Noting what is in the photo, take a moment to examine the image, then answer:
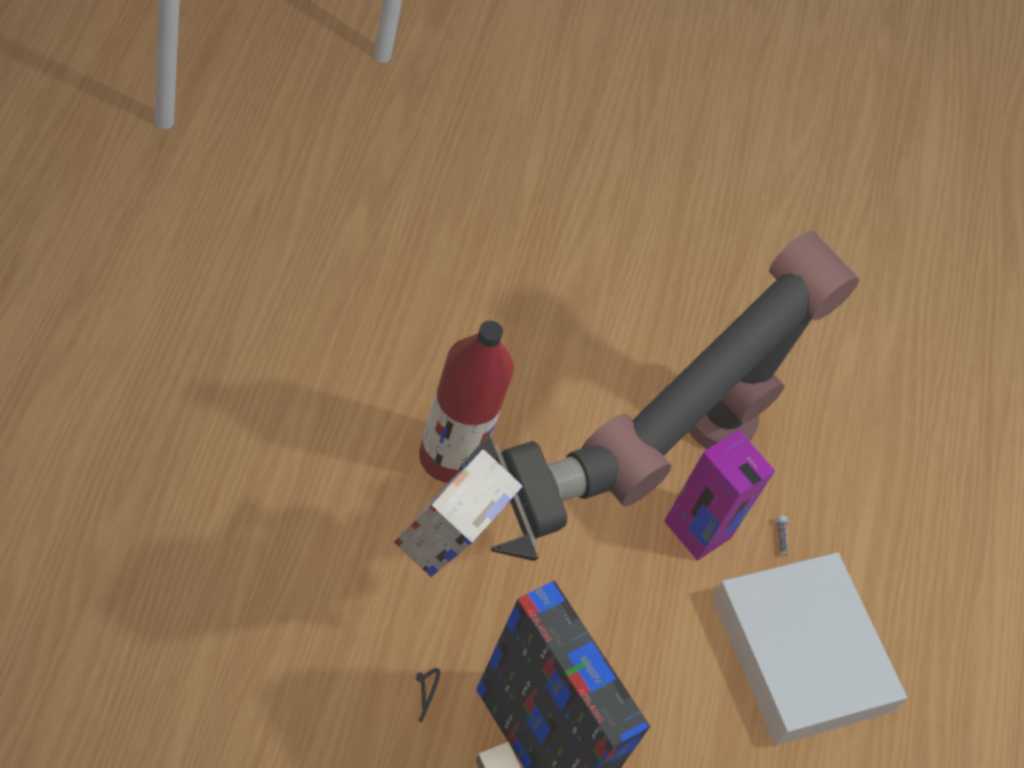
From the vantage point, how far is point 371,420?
2359mm

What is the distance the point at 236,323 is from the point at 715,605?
2.551ft

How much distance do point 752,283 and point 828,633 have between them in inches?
24.16

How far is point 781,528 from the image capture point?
2.380 m

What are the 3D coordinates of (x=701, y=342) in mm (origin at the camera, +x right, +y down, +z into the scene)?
(285, -62, 2547)

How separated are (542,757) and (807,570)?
484mm

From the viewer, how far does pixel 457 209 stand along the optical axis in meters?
2.593

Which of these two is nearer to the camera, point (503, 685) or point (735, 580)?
point (503, 685)

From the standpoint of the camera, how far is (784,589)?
2284mm

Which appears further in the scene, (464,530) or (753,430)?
(753,430)

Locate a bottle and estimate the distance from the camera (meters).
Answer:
(466,401), 2.157 meters

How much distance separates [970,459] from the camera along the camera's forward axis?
8.292ft

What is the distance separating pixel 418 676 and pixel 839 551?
641mm

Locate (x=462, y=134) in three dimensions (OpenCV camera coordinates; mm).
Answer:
(-78, -394, 2677)

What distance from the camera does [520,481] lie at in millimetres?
2040

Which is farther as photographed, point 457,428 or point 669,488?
point 669,488

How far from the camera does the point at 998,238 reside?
109.59 inches

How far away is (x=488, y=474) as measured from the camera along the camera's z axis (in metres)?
1.964
